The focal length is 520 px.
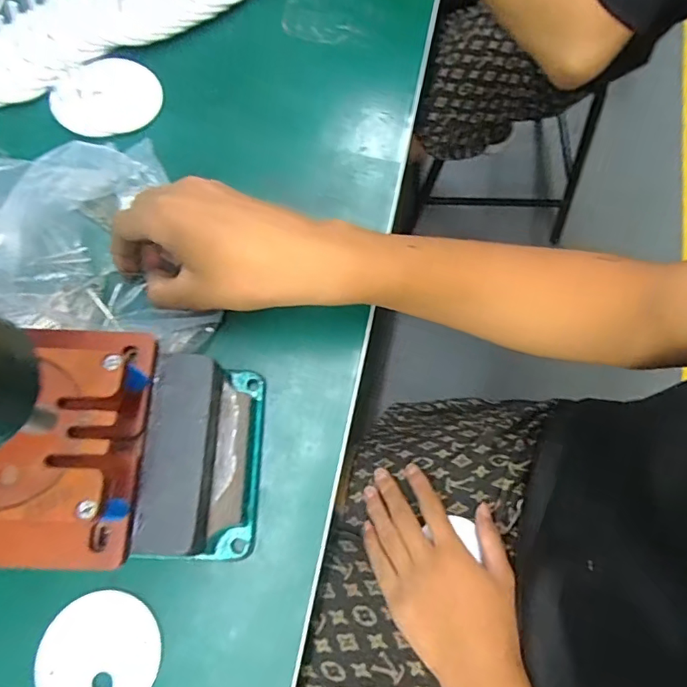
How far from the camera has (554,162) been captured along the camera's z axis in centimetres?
109.0

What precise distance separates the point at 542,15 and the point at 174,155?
0.316 metres

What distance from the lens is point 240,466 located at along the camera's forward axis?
0.287 meters

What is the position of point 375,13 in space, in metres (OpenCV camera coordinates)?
(0.027, -0.274, 0.430)

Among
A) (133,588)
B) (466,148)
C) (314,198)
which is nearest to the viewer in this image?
(133,588)

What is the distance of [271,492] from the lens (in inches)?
12.17

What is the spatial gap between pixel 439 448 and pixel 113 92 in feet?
1.293

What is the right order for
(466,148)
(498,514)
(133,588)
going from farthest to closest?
1. (466,148)
2. (498,514)
3. (133,588)

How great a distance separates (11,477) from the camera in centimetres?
21.0

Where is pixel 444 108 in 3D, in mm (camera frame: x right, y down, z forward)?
(135, -314, 693)

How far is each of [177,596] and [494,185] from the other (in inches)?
42.51

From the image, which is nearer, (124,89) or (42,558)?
(42,558)

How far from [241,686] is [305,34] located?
1.494 feet

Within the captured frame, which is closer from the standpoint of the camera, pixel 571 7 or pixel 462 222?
pixel 571 7

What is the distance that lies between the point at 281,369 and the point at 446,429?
226 mm

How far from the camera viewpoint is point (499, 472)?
44.4cm

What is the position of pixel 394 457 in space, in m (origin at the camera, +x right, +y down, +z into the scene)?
(0.047, 0.105, 0.478)

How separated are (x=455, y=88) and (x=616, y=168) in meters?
0.904

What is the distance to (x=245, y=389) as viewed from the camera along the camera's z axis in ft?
1.044

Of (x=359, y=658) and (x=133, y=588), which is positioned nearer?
(x=133, y=588)

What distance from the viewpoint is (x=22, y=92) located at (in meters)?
0.385

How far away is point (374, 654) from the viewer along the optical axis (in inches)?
15.27

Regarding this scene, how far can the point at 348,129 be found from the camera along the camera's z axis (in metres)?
0.393
